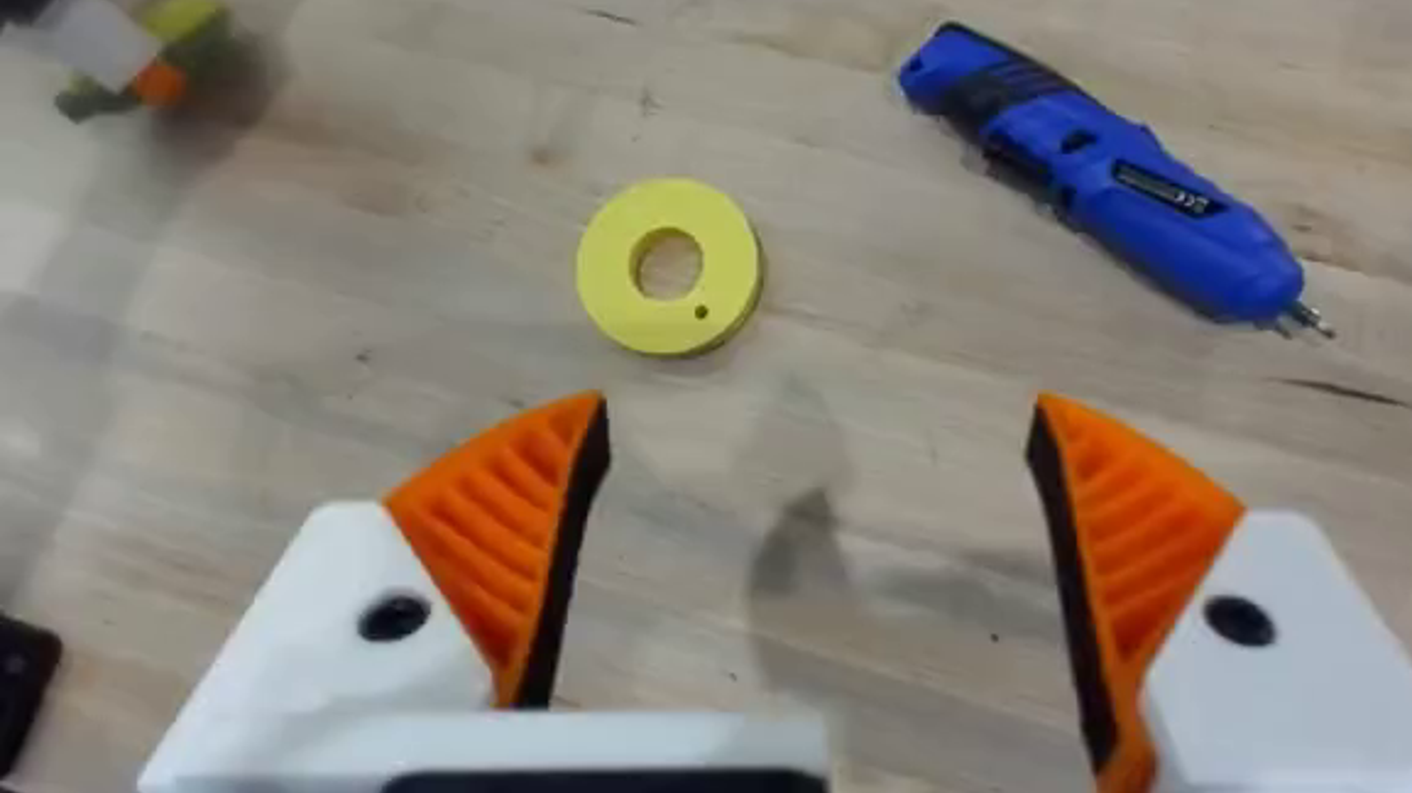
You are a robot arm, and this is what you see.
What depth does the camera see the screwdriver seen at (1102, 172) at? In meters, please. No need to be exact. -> 0.40 m
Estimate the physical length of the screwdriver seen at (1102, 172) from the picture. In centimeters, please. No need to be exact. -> 23 cm
